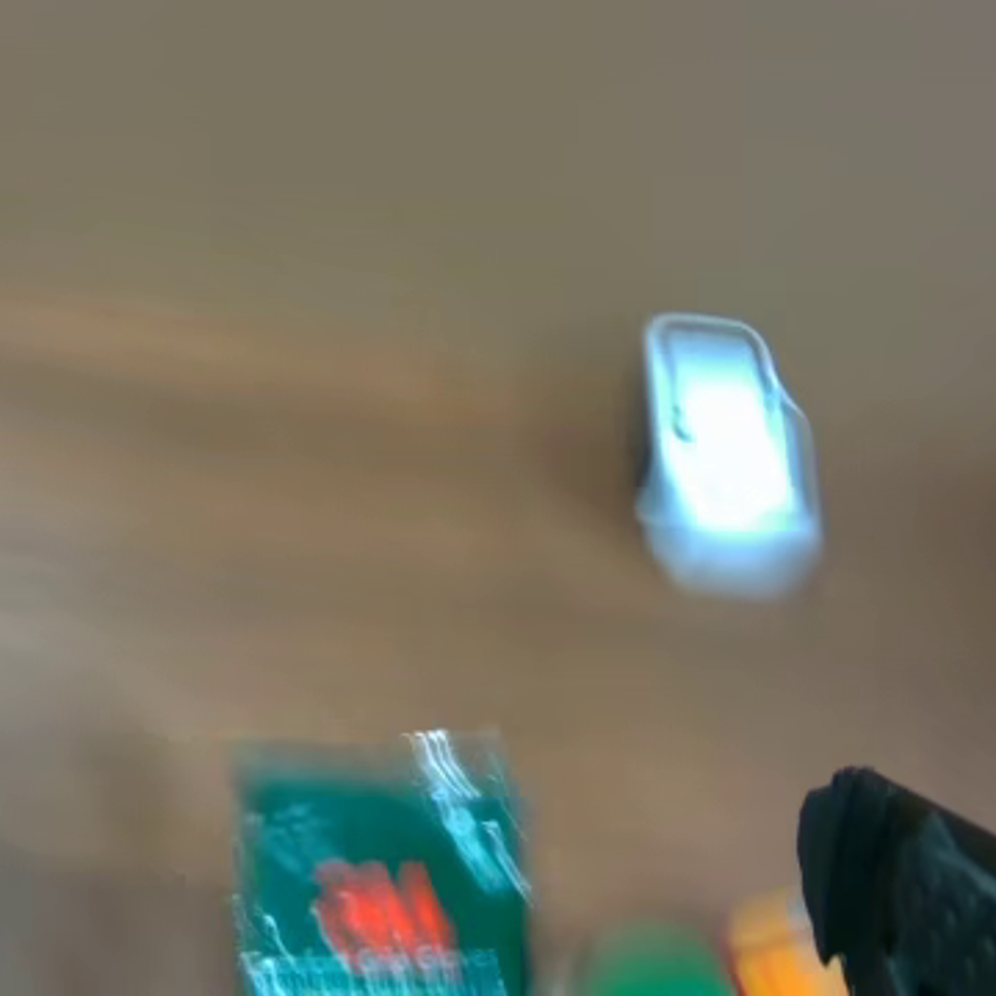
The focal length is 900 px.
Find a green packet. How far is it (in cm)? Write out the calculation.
Location: (383, 883)
Edges: (239, 863), (521, 863)
Apparent size = 521 - 239 = 282 px
Real size: about 13.4 cm
Depth = focal length * real size / apparent size = 900 * 13.4 / 282 = 42.8 cm
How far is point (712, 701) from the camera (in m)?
0.526
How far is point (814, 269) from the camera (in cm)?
60.7
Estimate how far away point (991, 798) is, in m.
0.515
